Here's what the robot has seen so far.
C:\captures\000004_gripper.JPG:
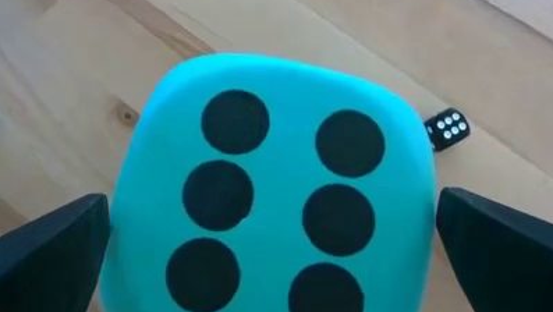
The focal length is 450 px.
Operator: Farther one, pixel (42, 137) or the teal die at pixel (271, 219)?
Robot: pixel (42, 137)
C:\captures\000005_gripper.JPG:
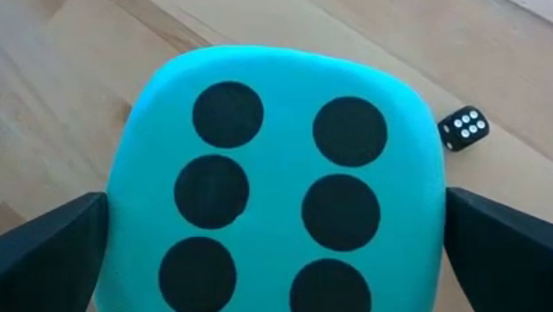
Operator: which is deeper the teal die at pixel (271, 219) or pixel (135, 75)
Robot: pixel (135, 75)
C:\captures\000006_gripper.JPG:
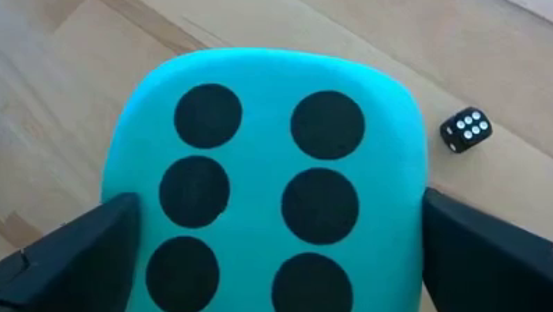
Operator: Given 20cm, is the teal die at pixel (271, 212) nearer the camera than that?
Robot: yes
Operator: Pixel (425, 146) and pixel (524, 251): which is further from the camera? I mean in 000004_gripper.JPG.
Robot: pixel (425, 146)
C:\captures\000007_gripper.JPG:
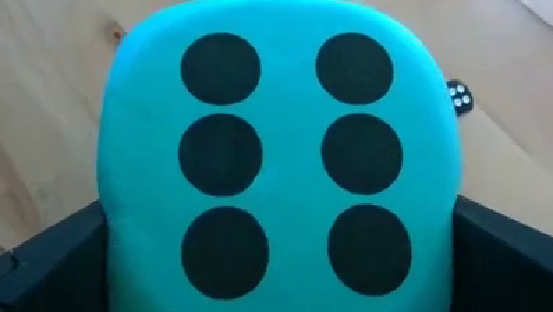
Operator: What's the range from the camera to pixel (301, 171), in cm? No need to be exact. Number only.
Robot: 9
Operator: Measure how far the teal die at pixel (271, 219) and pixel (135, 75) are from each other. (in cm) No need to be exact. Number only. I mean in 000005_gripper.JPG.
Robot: 12
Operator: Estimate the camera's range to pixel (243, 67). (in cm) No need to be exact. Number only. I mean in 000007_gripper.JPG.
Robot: 9
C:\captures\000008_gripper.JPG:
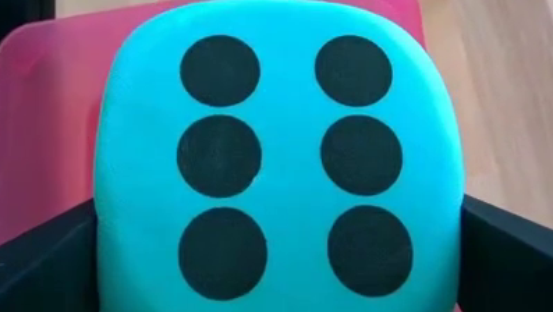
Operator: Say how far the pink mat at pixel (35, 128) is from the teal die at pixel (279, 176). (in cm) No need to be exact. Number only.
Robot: 17
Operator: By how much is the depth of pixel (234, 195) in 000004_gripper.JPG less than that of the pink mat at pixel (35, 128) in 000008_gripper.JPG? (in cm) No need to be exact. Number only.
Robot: 10
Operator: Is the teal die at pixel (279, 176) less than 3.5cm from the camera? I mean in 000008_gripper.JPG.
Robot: no
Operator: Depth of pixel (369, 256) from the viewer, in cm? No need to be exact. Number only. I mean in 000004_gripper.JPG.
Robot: 11
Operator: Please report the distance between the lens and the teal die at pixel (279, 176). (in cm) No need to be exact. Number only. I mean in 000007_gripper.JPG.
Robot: 9
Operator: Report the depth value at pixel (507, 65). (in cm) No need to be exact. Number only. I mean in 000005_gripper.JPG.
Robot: 20
